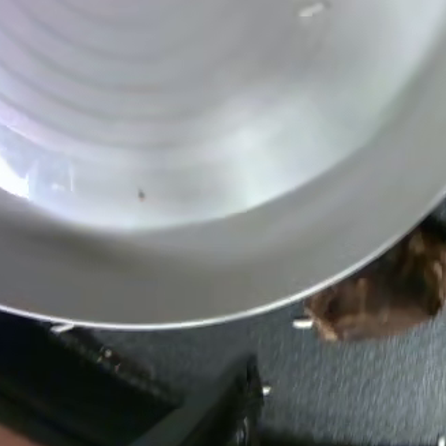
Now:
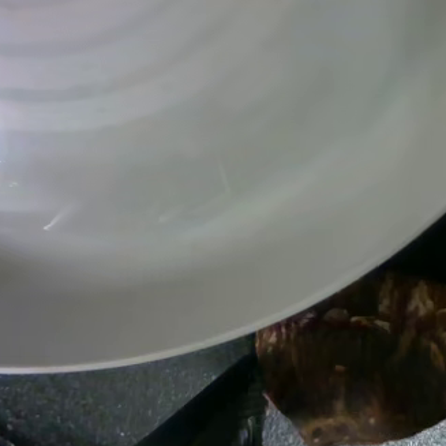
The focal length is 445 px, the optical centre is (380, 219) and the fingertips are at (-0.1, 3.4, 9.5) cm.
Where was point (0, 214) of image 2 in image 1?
[154, 228]
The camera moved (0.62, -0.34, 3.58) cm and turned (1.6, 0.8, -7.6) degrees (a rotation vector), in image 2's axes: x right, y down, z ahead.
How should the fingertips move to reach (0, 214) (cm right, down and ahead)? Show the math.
Same point in image 1: (154, 228)
Lens distortion: small
Without the rotation = (154, 228) rotated by (-1.6, -0.8, 7.6) degrees = (146, 210)
Shift in x = 146 − 0 = 146 px
Pixels from centre = 146 − 380 = -234 px
Depth = (focal length × move right − pixels from centre × move ahead) / shift = (445 × 0.62 − (-234) × 3.58) / 146 = (275.9 − (-837.72)) / 146 = 1113.62 / 146 = 7.6 cm
Right of the camera = (x − centre x) × depth / focal length = (0 − 380) × 7.6 / 445 = -6.5 cm
Down from the camera = (y − centre y) × depth / focal length = (214 − 219) × 7.6 / 445 = -0.1 cm
Offset = (right, down, depth) − fingertips = (-6.5, -0.1, 7.6) − (-0.1, 3.4, 9.5) = (-6.4, -3.5, -1.9) cm
Between the fingers? no
